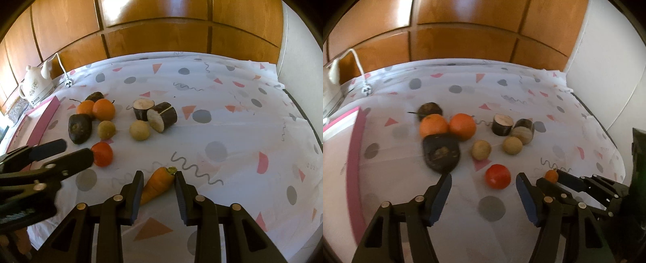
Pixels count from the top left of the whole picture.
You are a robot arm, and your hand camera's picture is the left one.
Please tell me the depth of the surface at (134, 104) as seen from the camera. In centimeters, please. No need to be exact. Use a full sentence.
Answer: Along the camera's viewing axis, the surface at (134, 104) is 18 centimeters out.
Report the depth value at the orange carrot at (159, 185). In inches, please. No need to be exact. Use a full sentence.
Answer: The orange carrot at (159, 185) sits 4 inches from the camera.
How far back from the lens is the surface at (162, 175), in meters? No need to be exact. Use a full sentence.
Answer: The distance between the lens and the surface at (162, 175) is 0.11 meters.
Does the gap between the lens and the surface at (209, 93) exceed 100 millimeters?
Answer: yes
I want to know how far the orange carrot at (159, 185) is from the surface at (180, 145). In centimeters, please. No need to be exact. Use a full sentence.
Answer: The real-world distance between the orange carrot at (159, 185) and the surface at (180, 145) is approximately 6 centimeters.
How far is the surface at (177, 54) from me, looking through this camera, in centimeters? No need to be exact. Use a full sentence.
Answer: The estimated depth of the surface at (177, 54) from the camera is 35 centimeters.
